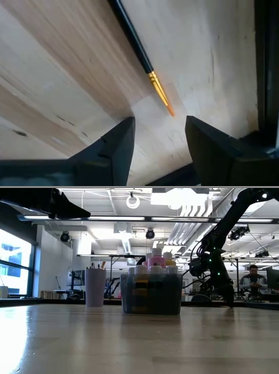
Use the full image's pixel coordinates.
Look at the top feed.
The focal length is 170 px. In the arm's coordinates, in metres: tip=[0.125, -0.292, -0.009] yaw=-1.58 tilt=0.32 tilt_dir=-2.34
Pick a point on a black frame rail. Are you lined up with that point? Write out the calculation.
Black frame rail: pixel (275, 67)
Where the gripper would land: (162, 121)
Gap right in the image ≈ 0.064 m
Gap up in the image ≈ 0.036 m
Image right, in the arm's axes = (cos(yaw), sin(yaw)) = (cos(-1.58), sin(-1.58)) = (-0.009, -1.000)
Image up, in the arm's axes = (-sin(yaw), cos(yaw)) = (1.000, -0.009)
Move = gap right × image right + gap up × image up = 0.064 × (-0.009, -1.000) + 0.036 × (1.000, -0.009) = (0.035, -0.064) m
Target = tip + move = (0.125, -0.292) + (0.035, -0.064) = (0.160, -0.356) m
Distance to move = √(0.035² + (-0.064)²) = 0.073 m
Lined up (within 0.02 m)? 0.073 ≥ 0.02, so no
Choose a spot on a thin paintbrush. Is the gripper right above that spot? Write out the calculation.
Thin paintbrush: pixel (133, 41)
Where the gripper would land: (162, 121)
Gap right in the image ≈ -0.017 m
Gap up in the image ≈ 0.054 m
Image right, in the arm's axes = (cos(yaw), sin(yaw)) = (cos(-1.58), sin(-1.58)) = (-0.009, -1.000)
Image up, in the arm's axes = (-sin(yaw), cos(yaw)) = (1.000, -0.009)
Move = gap right × image right + gap up × image up = -0.017 × (-0.009, -1.000) + 0.054 × (1.000, -0.009) = (0.054, 0.017) m
Target = tip + move = (0.125, -0.292) + (0.054, 0.017) = (0.179, -0.275) m
Distance to move = √(0.054² + 0.017²) = 0.057 m
Lined up (within 0.02 m)? 0.057 ≥ 0.02, so no
